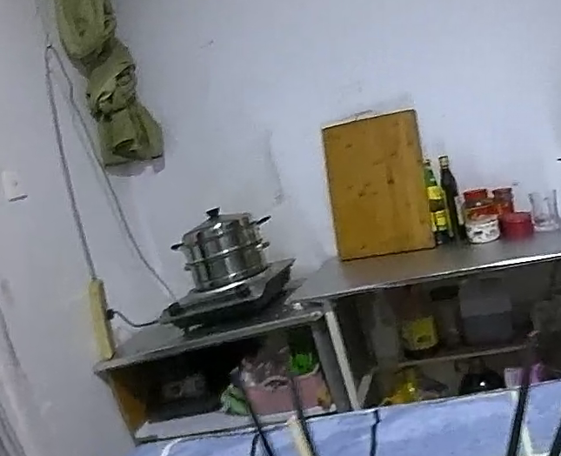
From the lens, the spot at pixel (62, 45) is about 1.70m away.
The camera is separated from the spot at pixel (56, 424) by 1.34m.
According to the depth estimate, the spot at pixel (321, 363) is 1.35m from the camera.
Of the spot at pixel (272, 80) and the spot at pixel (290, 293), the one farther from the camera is the spot at pixel (272, 80).
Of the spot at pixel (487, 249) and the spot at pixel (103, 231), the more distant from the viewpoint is the spot at pixel (103, 231).
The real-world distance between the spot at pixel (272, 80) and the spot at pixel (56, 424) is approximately 1.24m.
